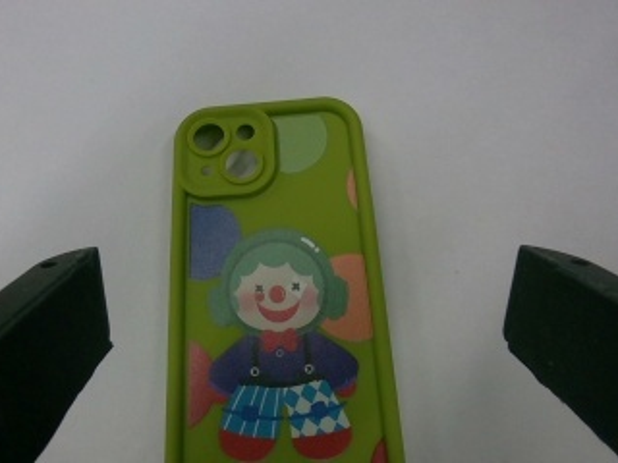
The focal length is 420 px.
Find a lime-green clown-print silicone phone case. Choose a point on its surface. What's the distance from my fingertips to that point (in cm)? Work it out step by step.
Where the fingertips would meet: pixel (307, 259), depth ≈ 11.4 cm
Lime-green clown-print silicone phone case: pixel (282, 396), depth ≈ 13.9 cm
Ahead = object depth - fingertip depth = 13.9 - 11.4 = 2.5 cm
Right of the fingertips ≈ -0.6 cm
Down from the fingertips ≈ 4.7 cm
Straight-line distance = √(ahead² + right² + down²) = √(2.5² + (-0.6)² + 4.7²) = 5.4 cm
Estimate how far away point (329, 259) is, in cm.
15.3
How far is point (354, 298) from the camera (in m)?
0.147
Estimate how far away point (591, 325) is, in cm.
6.4
